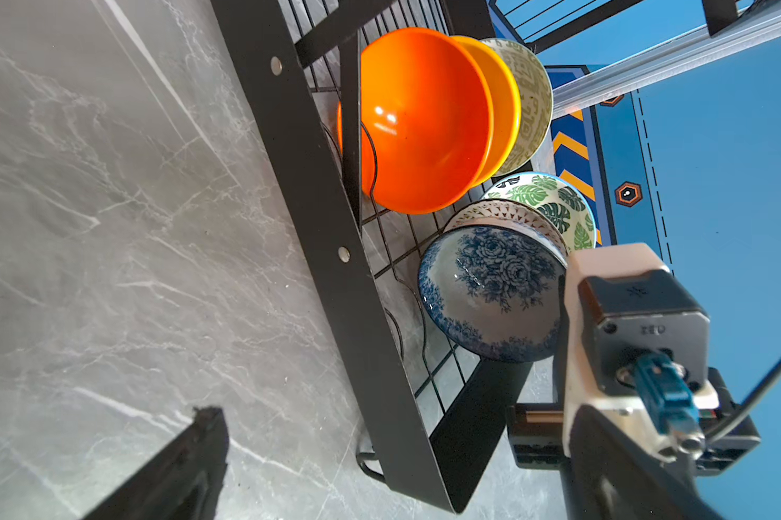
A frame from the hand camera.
<question>Determine, in the wrist camera frame, whether the TCP must shift up or down to point straight at the orange bowl near <427, 101>.</question>
<answer>up</answer>
<question>what sideways move puts the gripper in line with the orange bowl near <427, 101>, in metres?</question>
<answer>right by 0.017 metres</answer>
<question>How far in the gripper's pointing direction does the orange bowl near <427, 101> lie beyond the fingertips, in metres?</question>
<answer>roughly 0.201 metres</answer>
